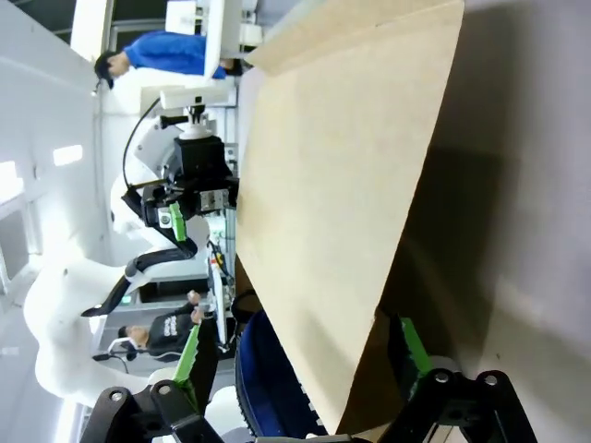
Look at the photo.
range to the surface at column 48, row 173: 2.951 meters
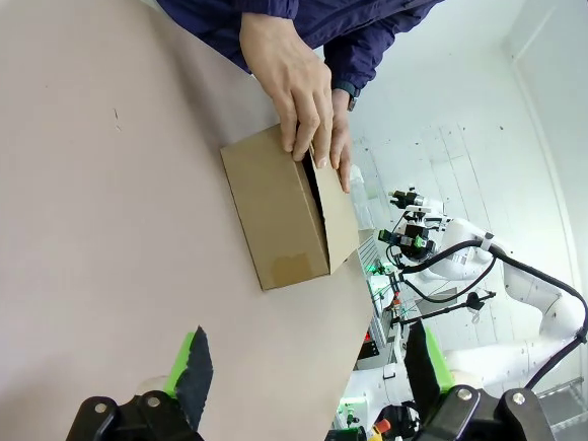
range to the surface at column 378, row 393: 0.865 meters
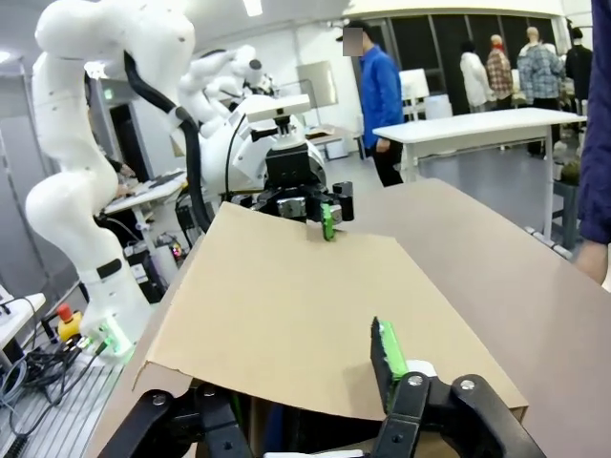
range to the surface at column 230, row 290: 0.186 meters
